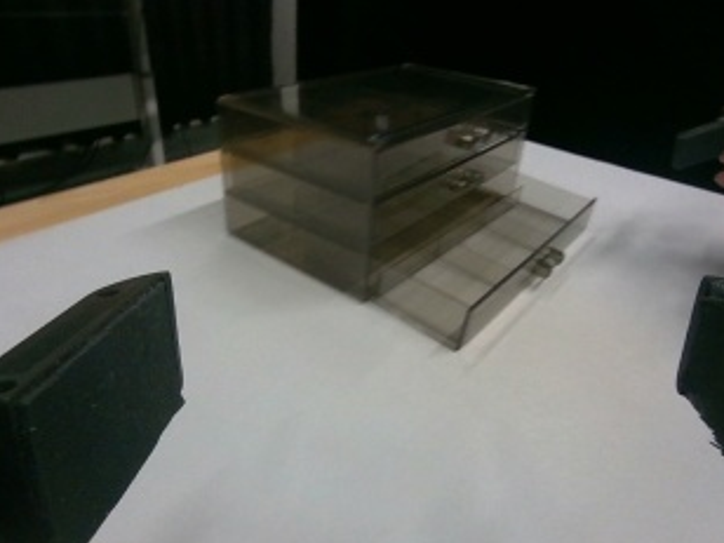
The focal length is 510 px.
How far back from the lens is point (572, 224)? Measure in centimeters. 39.6 cm
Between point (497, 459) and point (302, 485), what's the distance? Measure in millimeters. 90 mm
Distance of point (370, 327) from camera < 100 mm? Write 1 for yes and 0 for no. 0
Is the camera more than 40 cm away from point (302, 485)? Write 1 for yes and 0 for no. 0
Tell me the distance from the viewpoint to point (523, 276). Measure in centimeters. 33.9 cm
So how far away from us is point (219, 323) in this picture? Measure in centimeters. 30.6 cm
